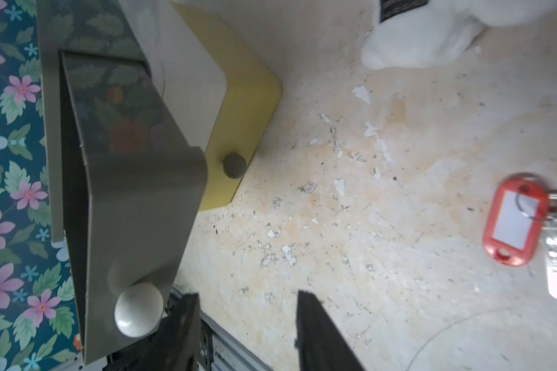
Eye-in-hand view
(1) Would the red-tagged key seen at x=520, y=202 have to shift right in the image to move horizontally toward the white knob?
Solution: no
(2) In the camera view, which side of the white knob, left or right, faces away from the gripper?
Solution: left
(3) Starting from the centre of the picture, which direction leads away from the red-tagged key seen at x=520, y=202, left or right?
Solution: left
